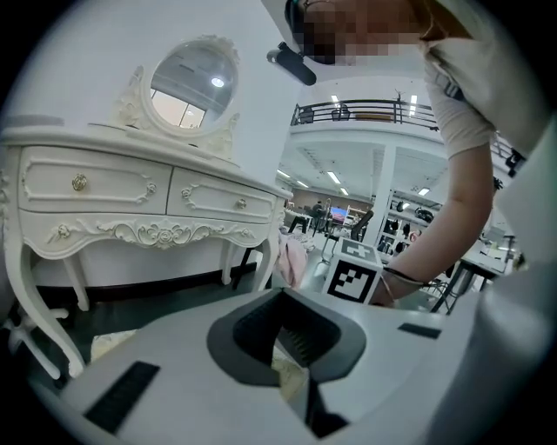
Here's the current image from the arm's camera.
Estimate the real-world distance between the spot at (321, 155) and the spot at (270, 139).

3.36 m

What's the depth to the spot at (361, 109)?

2.20 m

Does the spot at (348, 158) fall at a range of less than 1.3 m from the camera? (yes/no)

no

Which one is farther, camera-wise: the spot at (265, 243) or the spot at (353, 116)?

the spot at (353, 116)

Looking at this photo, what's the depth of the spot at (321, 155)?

3.64 m

